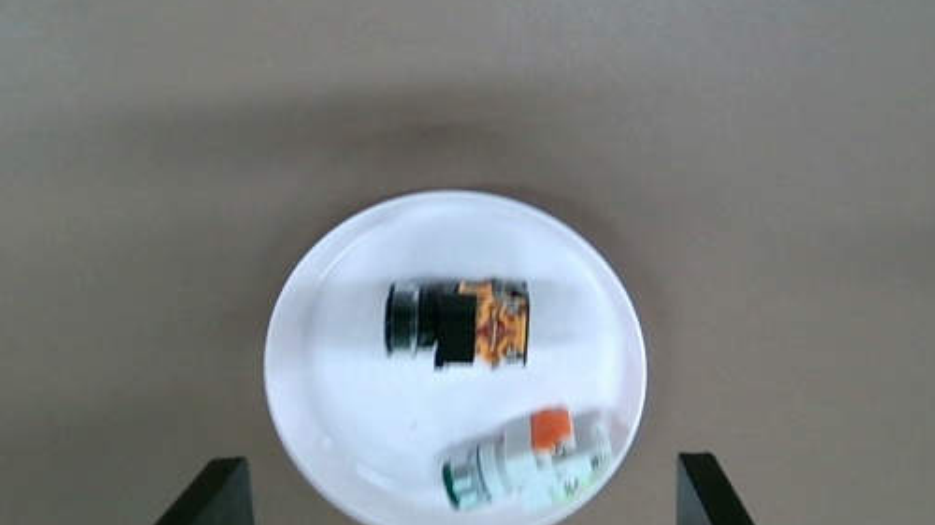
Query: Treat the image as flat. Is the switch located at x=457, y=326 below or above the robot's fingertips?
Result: above
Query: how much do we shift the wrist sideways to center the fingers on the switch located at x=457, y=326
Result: 1.2 centimeters left
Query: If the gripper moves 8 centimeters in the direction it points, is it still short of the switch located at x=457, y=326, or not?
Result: yes
